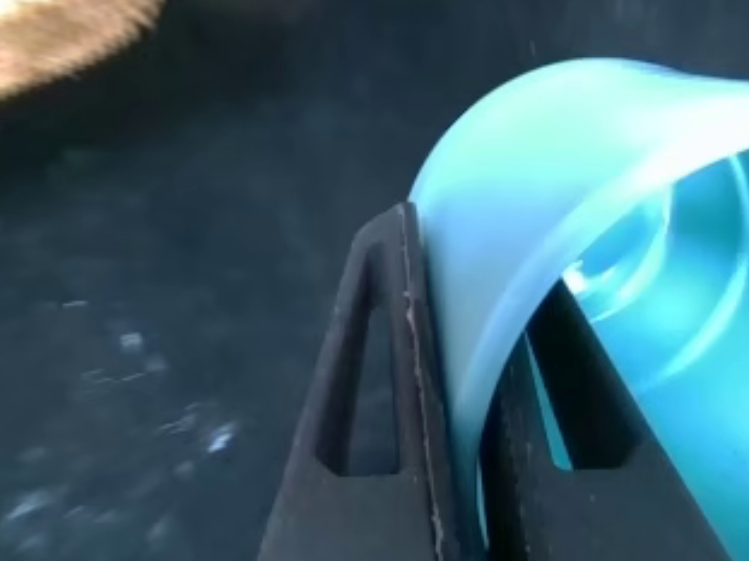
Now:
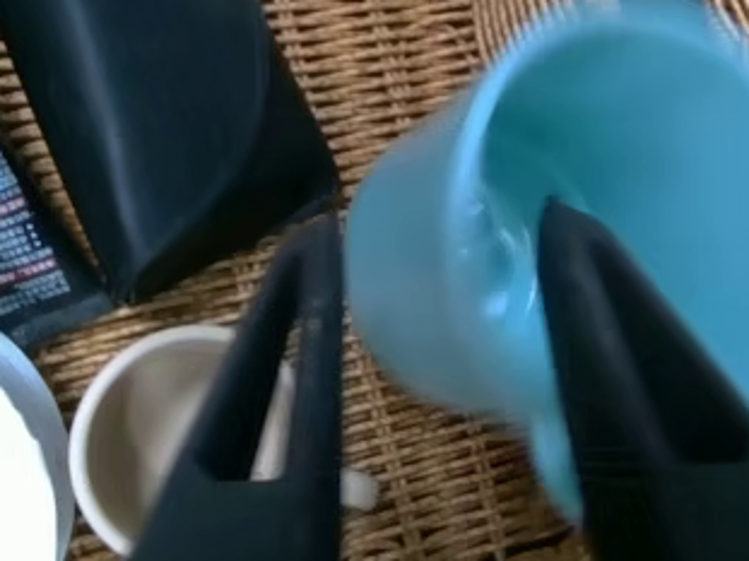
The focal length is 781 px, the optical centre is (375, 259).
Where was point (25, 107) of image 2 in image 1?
out of view
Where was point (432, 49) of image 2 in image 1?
out of view
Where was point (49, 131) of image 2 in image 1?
out of view
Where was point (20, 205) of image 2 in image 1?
out of view
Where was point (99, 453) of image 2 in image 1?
out of view
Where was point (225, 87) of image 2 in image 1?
out of view
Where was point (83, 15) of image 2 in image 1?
out of view
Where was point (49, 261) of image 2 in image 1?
out of view
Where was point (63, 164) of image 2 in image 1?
out of view
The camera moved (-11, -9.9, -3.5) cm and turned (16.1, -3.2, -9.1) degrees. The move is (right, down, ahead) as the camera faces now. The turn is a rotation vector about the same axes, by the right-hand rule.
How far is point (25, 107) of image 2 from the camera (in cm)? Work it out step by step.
Match in image 1: out of view, so can't triangulate
Depth ≈ 21.7 cm
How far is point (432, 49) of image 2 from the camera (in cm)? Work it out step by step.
Match in image 1: out of view, so can't triangulate
Depth ≈ 25.7 cm
